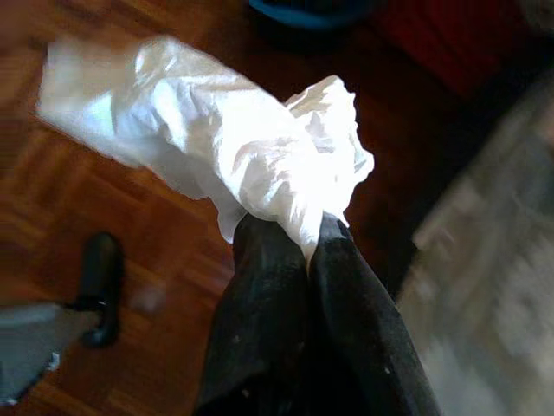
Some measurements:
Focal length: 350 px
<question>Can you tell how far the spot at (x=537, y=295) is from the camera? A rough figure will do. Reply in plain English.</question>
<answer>Along the camera's viewing axis, the spot at (x=537, y=295) is 0.29m out.</answer>
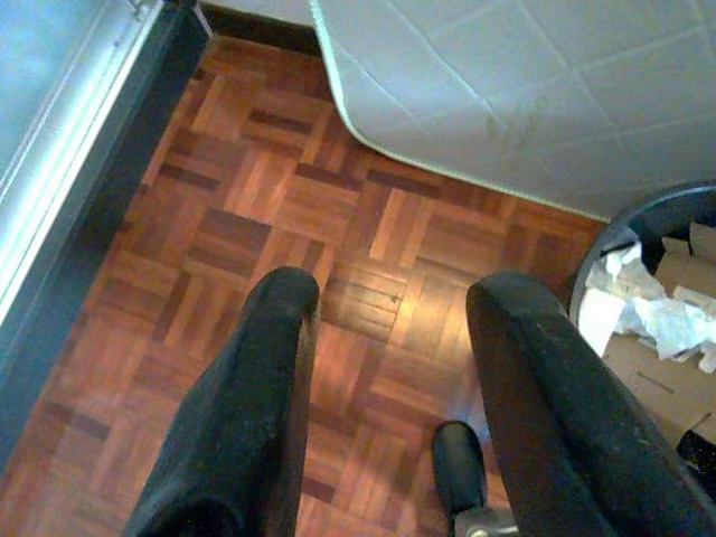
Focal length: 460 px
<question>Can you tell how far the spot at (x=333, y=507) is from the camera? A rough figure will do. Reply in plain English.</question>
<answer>Along the camera's viewing axis, the spot at (x=333, y=507) is 0.66m out.</answer>
